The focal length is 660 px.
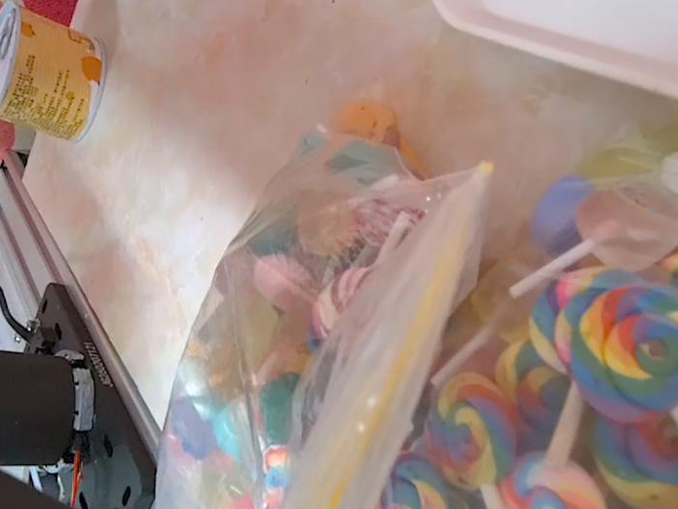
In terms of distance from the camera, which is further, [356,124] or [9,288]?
[9,288]

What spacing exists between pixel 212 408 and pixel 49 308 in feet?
0.898

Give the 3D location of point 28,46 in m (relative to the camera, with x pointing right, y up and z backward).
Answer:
(-0.204, 0.126, -0.430)

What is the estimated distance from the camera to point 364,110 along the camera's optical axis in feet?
0.825

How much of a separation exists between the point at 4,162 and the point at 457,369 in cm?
56.5

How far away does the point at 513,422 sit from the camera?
0.463 feet

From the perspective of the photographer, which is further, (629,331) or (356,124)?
(356,124)

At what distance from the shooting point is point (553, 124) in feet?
0.679

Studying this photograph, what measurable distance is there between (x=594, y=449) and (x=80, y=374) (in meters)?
0.313

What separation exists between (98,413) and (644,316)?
0.309m

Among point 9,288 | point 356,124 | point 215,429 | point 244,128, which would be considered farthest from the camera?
point 9,288

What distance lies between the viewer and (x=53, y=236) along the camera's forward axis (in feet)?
1.597

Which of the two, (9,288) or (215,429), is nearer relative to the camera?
(215,429)

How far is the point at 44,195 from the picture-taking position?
1.688 feet

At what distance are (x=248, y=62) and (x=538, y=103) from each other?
16.9 centimetres

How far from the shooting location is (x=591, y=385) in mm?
130

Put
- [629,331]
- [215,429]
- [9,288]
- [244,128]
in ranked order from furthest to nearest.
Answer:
[9,288]
[244,128]
[215,429]
[629,331]

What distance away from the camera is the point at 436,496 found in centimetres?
15.0

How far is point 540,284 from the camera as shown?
15.3 cm

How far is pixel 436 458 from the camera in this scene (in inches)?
5.97

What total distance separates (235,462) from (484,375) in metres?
0.095

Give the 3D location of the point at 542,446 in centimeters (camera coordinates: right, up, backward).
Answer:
(4.2, -3.7, -13.6)

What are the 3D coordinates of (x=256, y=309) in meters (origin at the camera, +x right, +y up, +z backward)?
(-0.027, -0.017, -0.211)
